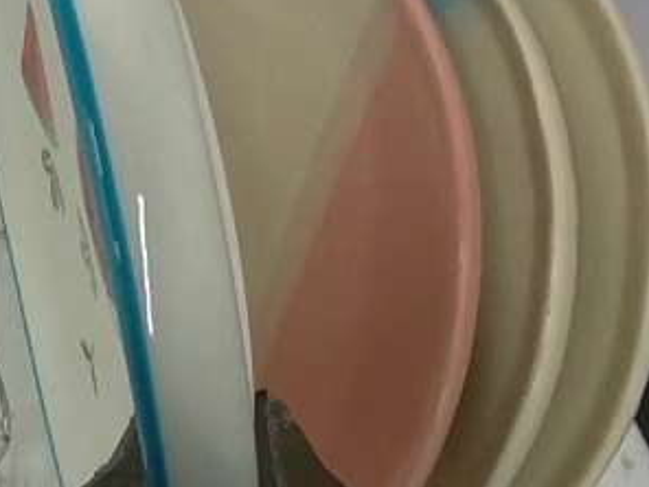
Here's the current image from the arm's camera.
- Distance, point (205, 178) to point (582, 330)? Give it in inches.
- Roughly 5.1 inches.
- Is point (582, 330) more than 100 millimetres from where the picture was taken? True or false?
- true
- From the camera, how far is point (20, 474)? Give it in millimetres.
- It's about 317 millimetres away.
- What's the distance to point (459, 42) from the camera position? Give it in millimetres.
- 205 millimetres, roughly.
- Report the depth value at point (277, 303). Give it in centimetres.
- Estimated at 22.4 centimetres.
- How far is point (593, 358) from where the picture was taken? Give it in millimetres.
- Approximately 192 millimetres.
